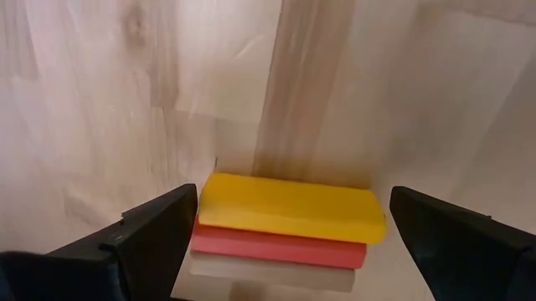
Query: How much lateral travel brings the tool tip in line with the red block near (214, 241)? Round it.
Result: Left: 3 cm.
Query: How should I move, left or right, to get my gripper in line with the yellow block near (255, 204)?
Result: Left.
